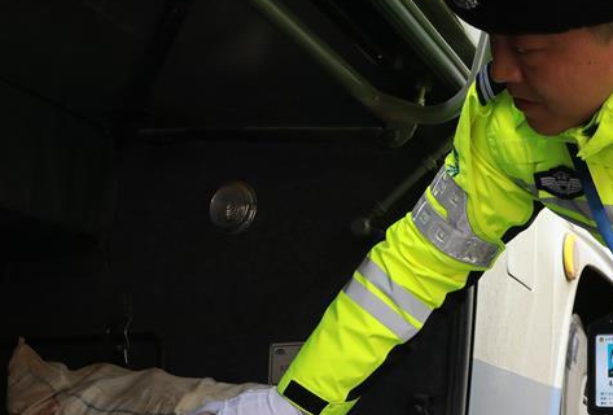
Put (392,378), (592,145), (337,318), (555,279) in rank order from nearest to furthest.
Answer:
(592,145) < (337,318) < (392,378) < (555,279)

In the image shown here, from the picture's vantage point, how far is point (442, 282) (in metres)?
1.74

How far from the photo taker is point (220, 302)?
7.54 ft

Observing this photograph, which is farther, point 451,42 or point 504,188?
point 451,42

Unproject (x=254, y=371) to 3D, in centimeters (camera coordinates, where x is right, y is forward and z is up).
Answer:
(-11, 222, -36)

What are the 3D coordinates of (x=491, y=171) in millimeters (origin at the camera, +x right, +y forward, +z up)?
(309, 1687, 59)

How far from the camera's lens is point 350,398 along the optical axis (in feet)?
5.65

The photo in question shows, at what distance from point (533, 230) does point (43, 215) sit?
1.16m

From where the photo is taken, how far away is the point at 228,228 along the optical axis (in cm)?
235

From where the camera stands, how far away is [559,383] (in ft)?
8.61

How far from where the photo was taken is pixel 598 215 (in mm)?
1536

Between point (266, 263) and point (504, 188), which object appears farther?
point (266, 263)

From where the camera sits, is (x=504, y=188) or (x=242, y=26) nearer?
(x=504, y=188)

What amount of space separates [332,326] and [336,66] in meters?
0.44

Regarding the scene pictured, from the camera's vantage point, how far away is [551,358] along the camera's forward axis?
2574mm

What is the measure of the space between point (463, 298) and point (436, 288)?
21 centimetres

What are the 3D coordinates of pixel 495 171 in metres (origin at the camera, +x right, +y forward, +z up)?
(0.31, 1.68, 0.06)

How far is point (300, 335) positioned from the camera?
7.19 feet

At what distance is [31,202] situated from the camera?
234cm

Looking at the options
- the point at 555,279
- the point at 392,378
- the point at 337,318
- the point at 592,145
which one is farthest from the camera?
the point at 555,279

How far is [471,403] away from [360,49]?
0.73m

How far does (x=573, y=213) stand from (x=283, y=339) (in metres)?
0.77

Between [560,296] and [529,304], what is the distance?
12.0 inches
